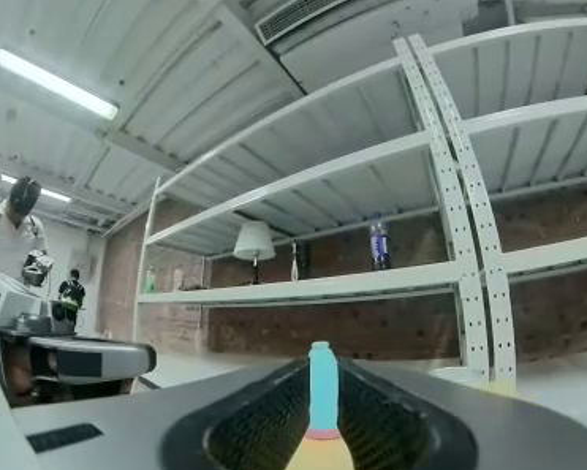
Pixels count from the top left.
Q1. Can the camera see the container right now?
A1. Yep.

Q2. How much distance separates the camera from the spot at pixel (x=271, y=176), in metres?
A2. 1.66 metres.

